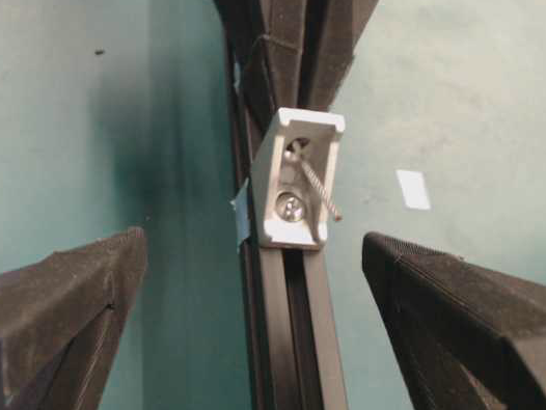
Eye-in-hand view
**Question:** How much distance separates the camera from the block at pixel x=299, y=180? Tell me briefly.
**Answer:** Roughly 197mm from the viewpoint.

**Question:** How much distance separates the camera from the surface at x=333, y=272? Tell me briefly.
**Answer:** Roughly 235mm from the viewpoint.

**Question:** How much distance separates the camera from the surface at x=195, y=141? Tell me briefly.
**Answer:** Roughly 249mm from the viewpoint.

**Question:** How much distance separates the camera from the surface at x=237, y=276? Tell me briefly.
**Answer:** Roughly 222mm from the viewpoint.

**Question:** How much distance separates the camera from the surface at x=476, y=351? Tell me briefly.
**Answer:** Roughly 109mm from the viewpoint.

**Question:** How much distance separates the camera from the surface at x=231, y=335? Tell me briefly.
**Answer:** Roughly 209mm from the viewpoint.

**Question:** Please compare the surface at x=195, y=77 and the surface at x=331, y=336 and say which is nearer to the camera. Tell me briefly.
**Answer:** The surface at x=331, y=336.

